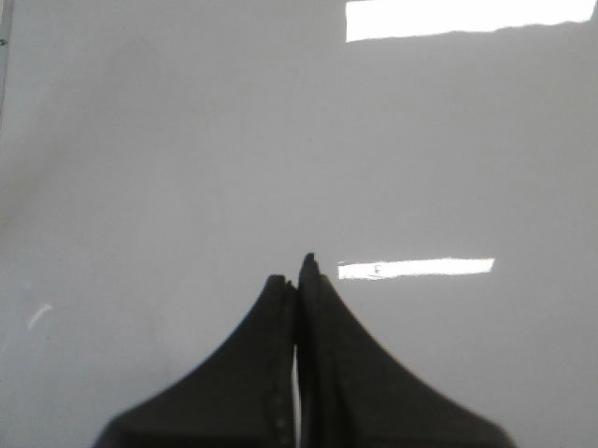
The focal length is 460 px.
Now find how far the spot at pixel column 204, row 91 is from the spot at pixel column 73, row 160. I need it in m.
They're about 0.127 metres apart.
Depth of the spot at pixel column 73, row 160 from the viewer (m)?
It's about 0.399 metres away.
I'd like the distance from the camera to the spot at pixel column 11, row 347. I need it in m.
It's roughly 0.363 metres from the lens.
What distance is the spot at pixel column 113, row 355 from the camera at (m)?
0.361 metres from the camera.
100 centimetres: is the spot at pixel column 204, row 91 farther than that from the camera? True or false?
False
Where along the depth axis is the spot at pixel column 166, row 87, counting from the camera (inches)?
Somewhere near 16.3 inches.
